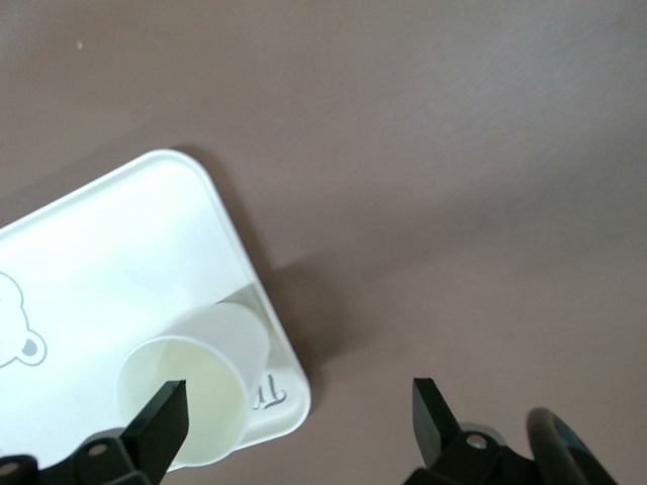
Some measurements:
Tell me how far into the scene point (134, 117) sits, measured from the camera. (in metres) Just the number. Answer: 0.262
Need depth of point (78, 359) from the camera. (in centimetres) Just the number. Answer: 29.5
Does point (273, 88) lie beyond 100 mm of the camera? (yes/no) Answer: Yes.
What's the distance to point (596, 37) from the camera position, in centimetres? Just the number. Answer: 22.3
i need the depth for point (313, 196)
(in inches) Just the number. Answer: 10.2
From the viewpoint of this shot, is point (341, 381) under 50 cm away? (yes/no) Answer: Yes.
